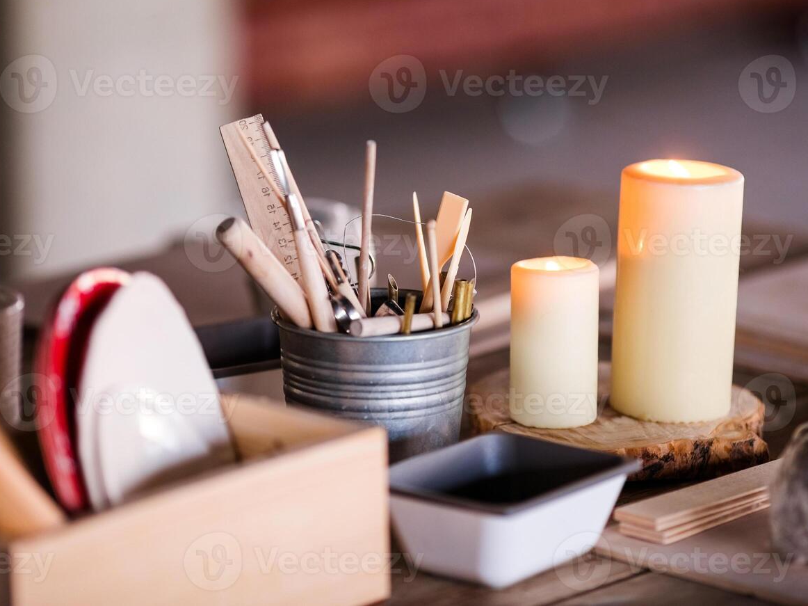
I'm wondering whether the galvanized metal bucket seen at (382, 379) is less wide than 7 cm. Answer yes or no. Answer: No
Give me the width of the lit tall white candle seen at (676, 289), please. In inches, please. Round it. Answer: 3
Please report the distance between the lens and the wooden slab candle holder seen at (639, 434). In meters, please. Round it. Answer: 1.07
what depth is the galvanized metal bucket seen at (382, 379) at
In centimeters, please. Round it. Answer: 99
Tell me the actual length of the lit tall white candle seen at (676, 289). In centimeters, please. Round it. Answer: 16
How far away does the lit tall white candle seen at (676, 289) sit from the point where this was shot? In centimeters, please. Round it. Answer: 108
